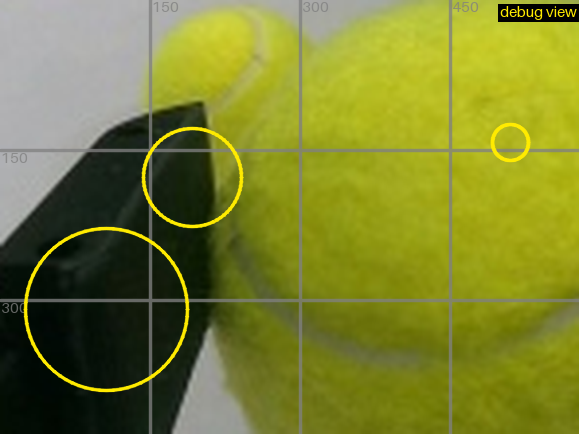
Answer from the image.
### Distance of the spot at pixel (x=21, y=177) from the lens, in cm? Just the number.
33.2

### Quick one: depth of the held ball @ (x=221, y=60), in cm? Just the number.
28.8

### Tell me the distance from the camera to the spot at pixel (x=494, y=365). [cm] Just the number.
8.4

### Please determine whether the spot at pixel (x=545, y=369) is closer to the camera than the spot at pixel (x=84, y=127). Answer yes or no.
Yes.

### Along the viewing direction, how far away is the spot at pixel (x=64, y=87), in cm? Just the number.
37.5

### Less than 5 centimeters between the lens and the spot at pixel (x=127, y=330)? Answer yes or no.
No.

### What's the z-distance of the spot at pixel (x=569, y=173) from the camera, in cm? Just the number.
8.4

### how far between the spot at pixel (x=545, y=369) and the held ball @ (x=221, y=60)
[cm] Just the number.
22.0

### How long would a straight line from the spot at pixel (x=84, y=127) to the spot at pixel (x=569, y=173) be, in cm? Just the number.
29.4

